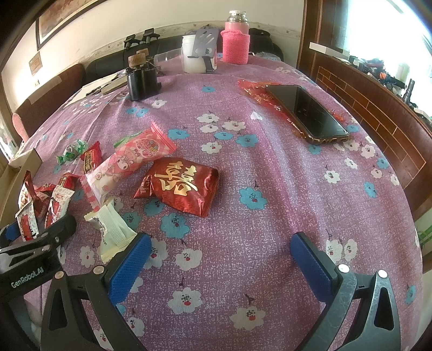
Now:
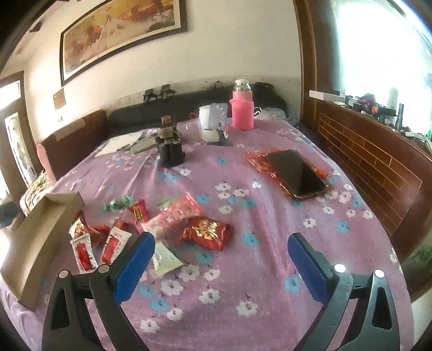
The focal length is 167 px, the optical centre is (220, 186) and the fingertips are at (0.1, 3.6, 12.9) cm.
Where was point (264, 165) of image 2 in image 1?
[264, 97]
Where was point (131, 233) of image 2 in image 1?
[74, 191]
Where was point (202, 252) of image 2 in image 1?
[172, 217]
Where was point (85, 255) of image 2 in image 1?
[28, 232]
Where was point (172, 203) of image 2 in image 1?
[130, 140]
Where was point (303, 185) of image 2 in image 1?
[319, 125]
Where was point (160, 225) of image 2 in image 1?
[109, 175]
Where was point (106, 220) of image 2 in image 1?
[56, 178]
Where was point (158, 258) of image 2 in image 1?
[103, 232]
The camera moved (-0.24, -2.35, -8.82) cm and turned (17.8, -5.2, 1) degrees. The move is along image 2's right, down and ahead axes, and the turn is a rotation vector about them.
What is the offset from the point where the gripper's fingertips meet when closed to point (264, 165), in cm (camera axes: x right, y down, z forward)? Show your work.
In image 1: (264, 97)
Lens distortion: too large to triangulate
Depth by eye ≈ 34.4 cm
Right of the camera ≈ 9.5 cm
Down from the camera ≈ -4.3 cm
Offset = (right, down, depth) − fingertips = (9.5, -4.3, 34.4) − (0.1, 3.6, 12.9) = (9.4, -7.9, 21.5) cm
Is that point where the fingertips would close? no
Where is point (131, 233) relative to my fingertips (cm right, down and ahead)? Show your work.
In image 1: (74, 191)
Lens distortion: too large to triangulate
Depth by eye ≈ 21.0 cm
Right of the camera ≈ -12.9 cm
Down from the camera ≈ 6.9 cm
Offset = (right, down, depth) − fingertips = (-12.9, 6.9, 21.0) − (0.1, 3.6, 12.9) = (-13.0, 3.3, 8.1) cm
Is that point where the fingertips would close? no
